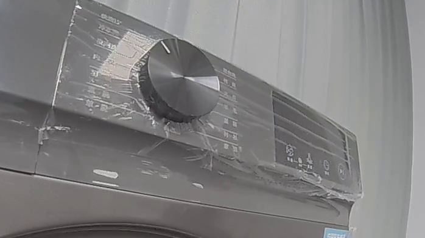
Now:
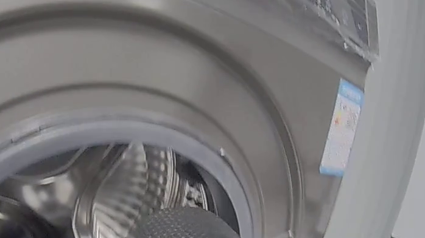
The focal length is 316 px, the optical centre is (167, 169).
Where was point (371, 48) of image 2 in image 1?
[354, 189]
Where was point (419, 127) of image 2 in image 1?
[407, 205]
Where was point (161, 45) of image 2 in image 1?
out of view
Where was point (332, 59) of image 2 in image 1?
[315, 213]
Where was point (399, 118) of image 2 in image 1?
[386, 201]
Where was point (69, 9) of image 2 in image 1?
[46, 229]
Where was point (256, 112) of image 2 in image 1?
out of view
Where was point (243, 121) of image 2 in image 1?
out of view
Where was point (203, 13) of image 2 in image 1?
[183, 209]
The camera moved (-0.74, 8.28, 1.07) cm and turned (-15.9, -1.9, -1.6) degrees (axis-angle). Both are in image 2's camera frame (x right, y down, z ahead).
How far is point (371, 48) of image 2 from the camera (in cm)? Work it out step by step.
Same point in image 1: (354, 189)
Lens distortion: too large to triangulate
Depth ≈ 33.6 cm
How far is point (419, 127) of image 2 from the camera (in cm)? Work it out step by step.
Same point in image 1: (407, 205)
Lens distortion: too large to triangulate
Depth ≈ 196.8 cm
